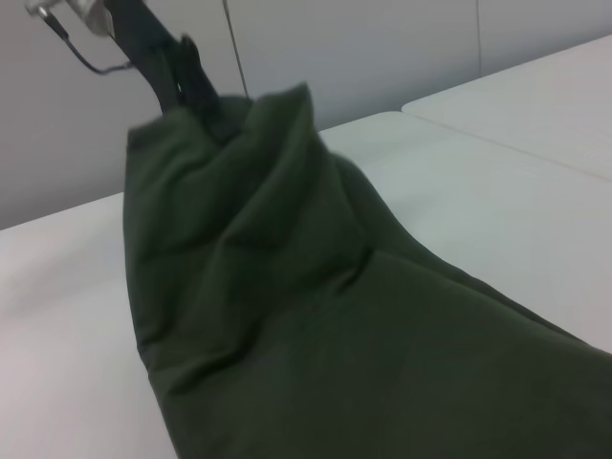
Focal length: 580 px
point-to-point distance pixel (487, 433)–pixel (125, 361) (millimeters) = 273
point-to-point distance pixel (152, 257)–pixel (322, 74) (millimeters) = 547
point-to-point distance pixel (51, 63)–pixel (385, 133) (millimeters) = 451
